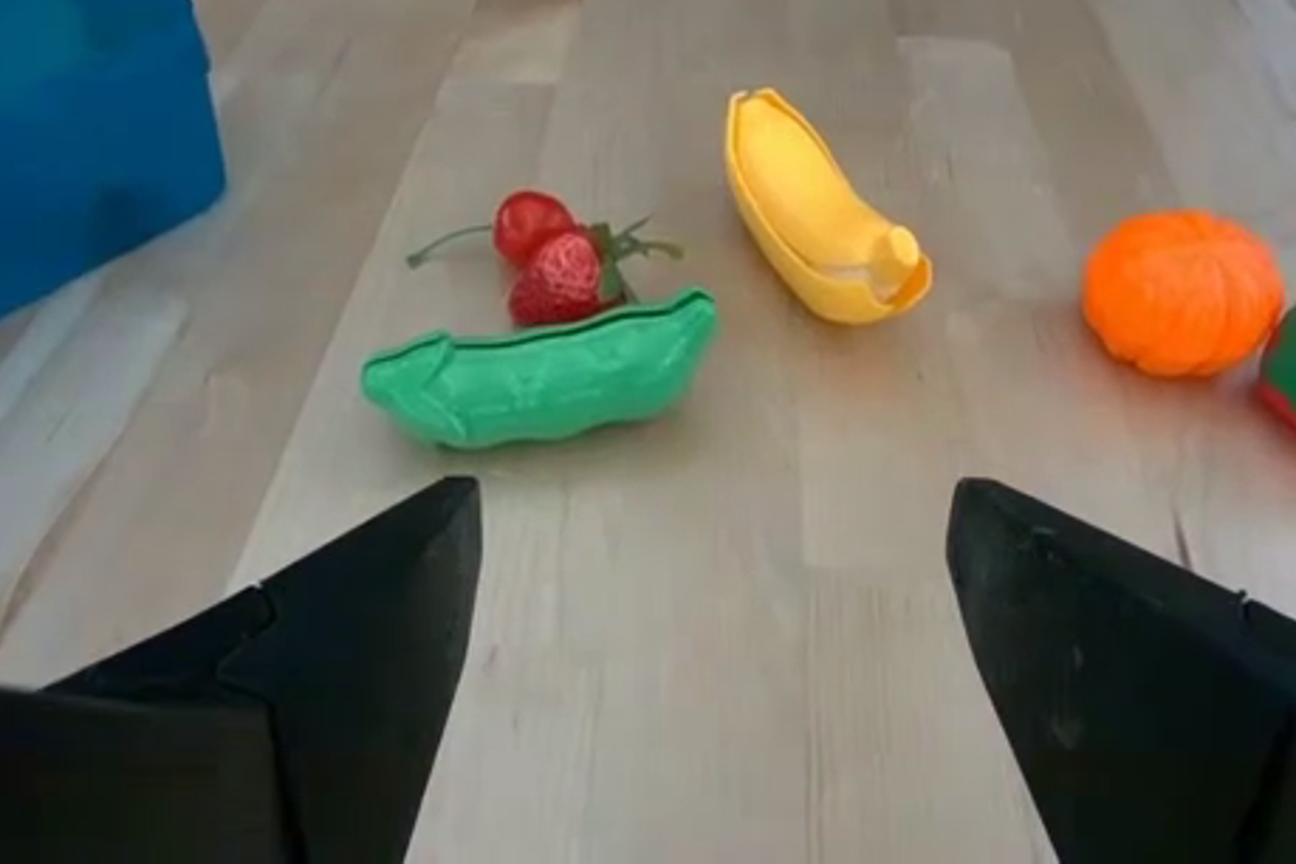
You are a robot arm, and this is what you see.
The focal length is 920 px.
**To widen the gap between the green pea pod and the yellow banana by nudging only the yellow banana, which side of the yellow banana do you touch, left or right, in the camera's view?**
Left.

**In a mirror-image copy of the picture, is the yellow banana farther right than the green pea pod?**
No.

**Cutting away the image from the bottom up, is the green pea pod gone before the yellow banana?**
Yes.

